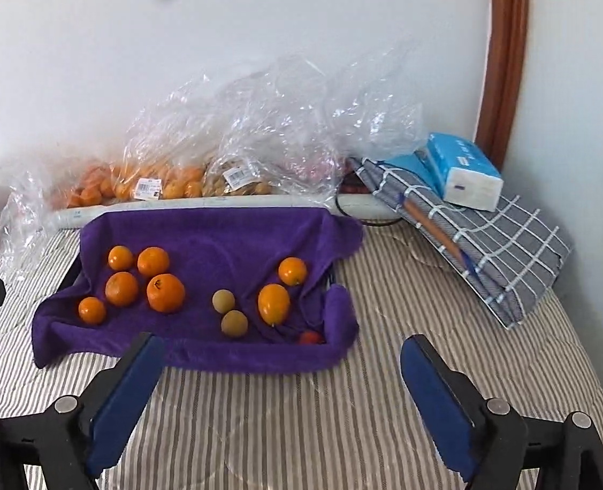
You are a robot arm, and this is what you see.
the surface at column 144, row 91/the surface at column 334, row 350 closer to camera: surface at column 334, row 350
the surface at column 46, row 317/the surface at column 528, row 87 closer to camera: surface at column 46, row 317
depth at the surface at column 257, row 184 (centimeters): 48.7
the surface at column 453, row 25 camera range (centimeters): 45.2
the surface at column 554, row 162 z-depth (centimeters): 42.4
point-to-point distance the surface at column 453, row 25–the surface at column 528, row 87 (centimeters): 17.5
